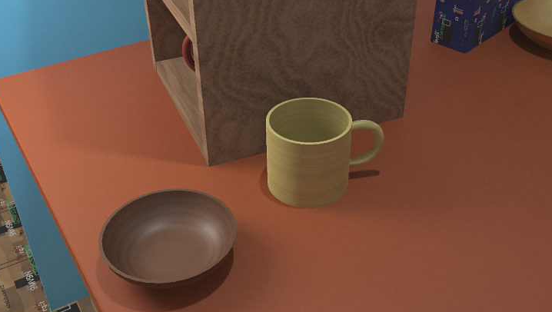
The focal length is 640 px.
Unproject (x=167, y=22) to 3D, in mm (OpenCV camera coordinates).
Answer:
(-140, -173, 825)

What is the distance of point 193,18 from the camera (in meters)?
0.591

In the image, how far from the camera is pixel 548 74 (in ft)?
2.750

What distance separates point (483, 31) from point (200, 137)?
45.4 centimetres

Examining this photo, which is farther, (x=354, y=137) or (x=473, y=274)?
(x=354, y=137)

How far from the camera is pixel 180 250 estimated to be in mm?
579

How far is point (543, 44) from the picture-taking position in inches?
34.29

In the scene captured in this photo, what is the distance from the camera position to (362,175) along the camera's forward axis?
0.672 metres

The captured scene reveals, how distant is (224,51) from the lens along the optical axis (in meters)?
0.618

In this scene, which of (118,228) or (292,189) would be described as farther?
(292,189)

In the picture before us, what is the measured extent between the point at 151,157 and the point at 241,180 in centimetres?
11.1

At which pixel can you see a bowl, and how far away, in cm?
(167, 238), 59.2 cm

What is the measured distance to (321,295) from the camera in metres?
0.540

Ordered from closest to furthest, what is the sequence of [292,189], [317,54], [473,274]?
[473,274] → [292,189] → [317,54]

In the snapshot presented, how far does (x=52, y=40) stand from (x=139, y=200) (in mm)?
573

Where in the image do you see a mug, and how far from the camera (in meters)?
(313, 162), 0.598 meters

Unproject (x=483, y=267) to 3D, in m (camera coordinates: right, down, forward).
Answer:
(0.182, 0.098, 0.563)

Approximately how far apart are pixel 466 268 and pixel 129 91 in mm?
477

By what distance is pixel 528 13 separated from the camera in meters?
0.944
